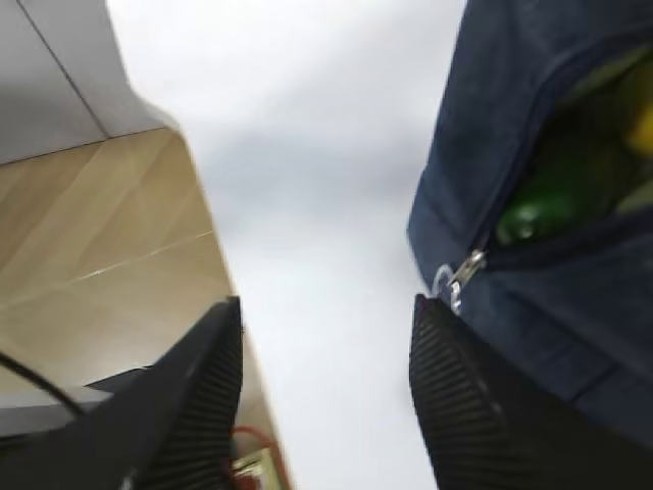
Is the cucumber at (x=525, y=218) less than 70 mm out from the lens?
no
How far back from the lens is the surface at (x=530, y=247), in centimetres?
17.5 cm, roughly.
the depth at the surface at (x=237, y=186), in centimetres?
Its depth is about 32.2 cm.
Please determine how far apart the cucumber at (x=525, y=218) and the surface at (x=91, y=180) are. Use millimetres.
roughly 1265 mm
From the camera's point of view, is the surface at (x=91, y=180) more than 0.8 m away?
yes
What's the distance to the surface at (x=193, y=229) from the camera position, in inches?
Maybe 45.8 in.
